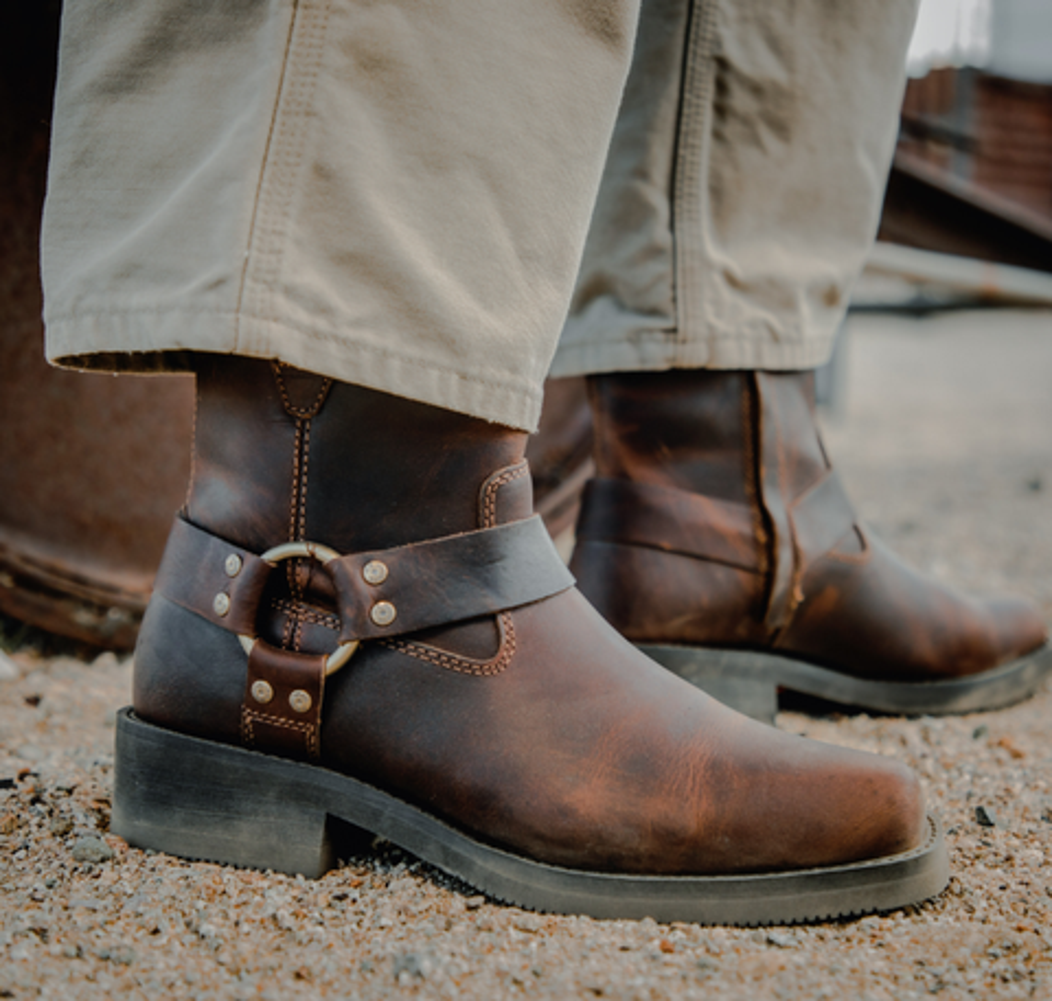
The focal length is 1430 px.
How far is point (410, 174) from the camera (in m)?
0.464
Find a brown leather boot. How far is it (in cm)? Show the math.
Position in the image: (456, 686)
Endpoints: (174, 548), (923, 896)
Span in the image = √((923 − 174)² + (896 − 548)²) = 826 px
Actual span ≈ 29.2 cm
Distance = focal length × actual span / span in the image = 1430 × 29.2 / 826 = 50.6 cm
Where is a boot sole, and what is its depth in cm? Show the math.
Position in the image: (329, 802)
Endpoints: (119, 789), (934, 894)
Span in the image = √((934 − 119)² + (894 − 789)²) = 822 px
Actual span ≈ 29.5 cm
Distance = focal length × actual span / span in the image = 1430 × 29.5 / 822 = 51.3 cm
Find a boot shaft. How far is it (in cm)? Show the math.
Position in the image: (336, 461)
Endpoints: (196, 443), (524, 482)
Span in the image = √((524 − 196)² + (482 − 443)²) = 330 px
Actual span ≈ 11.6 cm
Distance = focal length × actual span / span in the image = 1430 × 11.6 / 330 = 50.3 cm
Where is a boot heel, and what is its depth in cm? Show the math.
Position in the image: (220, 804)
Endpoints: (115, 767), (360, 846)
Span in the image = √((360 − 115)² + (846 − 767)²) = 257 px
Actual span ≈ 9.4 cm
Distance = focal length × actual span / span in the image = 1430 × 9.4 / 257 = 52.3 cm
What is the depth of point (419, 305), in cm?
46.4
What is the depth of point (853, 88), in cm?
65.9
